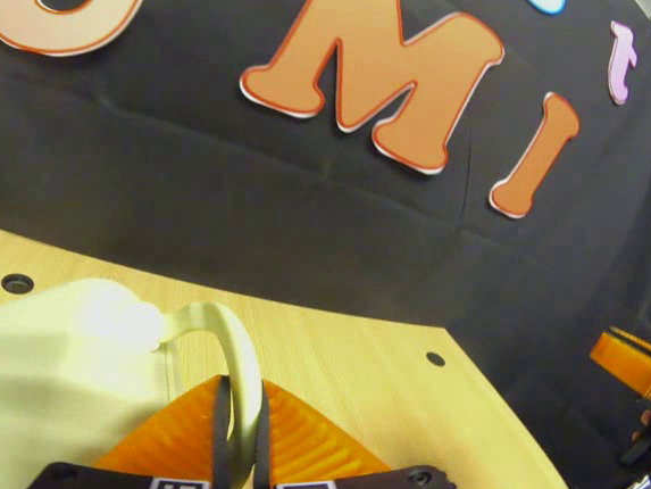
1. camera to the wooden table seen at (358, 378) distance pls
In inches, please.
Approximately 25.7 inches.
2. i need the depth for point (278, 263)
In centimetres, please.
Approximately 67.7 centimetres.
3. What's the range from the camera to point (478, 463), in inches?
Approximately 21.0 inches.
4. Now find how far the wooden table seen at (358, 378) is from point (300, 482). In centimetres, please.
Approximately 62.5 centimetres.
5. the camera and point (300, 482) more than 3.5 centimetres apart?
Yes.
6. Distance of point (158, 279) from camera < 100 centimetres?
Yes.
